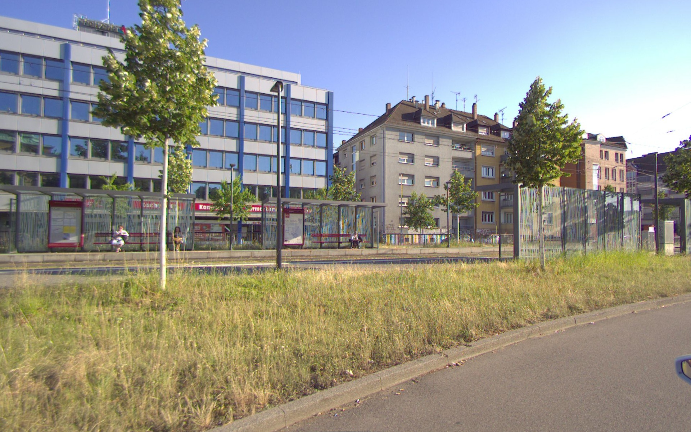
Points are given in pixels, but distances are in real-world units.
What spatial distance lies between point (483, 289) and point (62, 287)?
7.65 m

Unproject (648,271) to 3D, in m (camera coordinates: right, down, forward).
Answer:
(8.98, 1.52, 10.59)

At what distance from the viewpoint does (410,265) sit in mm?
10042

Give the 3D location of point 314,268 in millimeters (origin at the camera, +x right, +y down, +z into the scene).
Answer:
(-836, 1191, 8774)

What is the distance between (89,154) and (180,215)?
21.8m

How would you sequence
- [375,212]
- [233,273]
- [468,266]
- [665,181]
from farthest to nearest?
[375,212] → [665,181] → [468,266] → [233,273]

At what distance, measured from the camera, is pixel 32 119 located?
1226 inches

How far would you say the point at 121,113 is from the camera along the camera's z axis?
6029 mm

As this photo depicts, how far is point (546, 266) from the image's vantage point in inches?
412

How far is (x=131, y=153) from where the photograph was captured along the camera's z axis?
34.2 metres

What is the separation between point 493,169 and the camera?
5418 centimetres

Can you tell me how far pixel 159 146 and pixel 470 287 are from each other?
5.98 metres

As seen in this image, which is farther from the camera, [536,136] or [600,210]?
[600,210]

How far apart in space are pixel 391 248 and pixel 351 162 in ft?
120

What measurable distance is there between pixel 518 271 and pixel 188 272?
837 centimetres

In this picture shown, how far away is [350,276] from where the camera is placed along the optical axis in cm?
827

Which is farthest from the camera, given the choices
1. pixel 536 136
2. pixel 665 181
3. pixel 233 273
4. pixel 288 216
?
pixel 288 216

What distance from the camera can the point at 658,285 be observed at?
26.2 ft

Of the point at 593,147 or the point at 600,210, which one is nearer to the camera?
the point at 600,210

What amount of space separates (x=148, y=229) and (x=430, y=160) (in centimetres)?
3912

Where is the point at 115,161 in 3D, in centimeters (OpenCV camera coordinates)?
(-2211, -521, 3363)

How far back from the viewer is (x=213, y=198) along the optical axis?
33441mm
